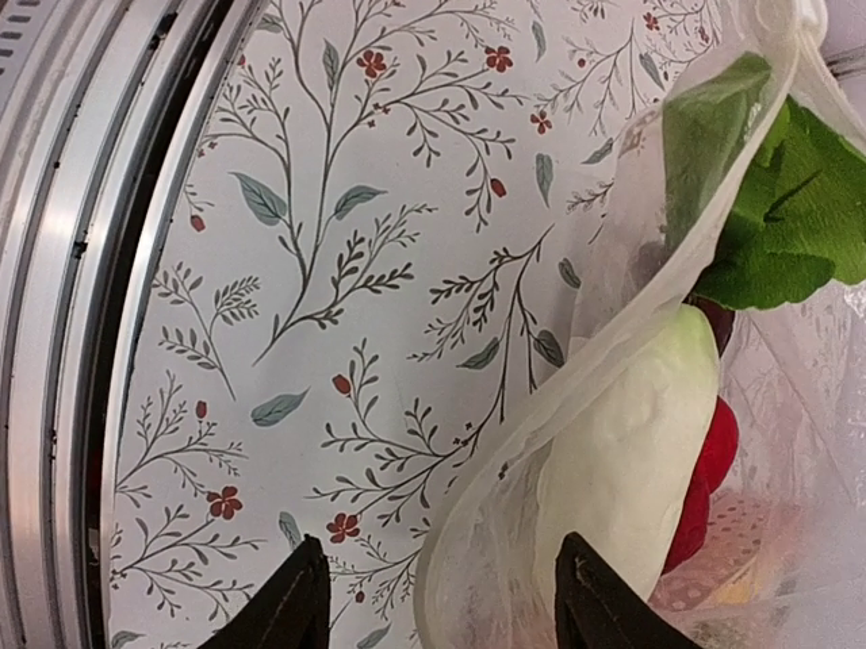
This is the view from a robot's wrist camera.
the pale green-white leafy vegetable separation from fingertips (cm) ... 6.0
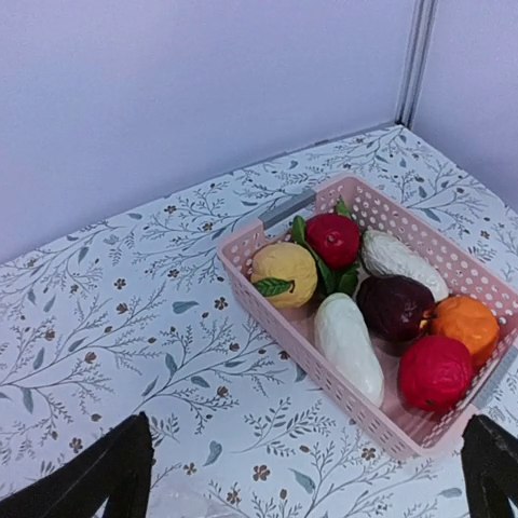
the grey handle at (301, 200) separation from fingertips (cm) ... 35.1
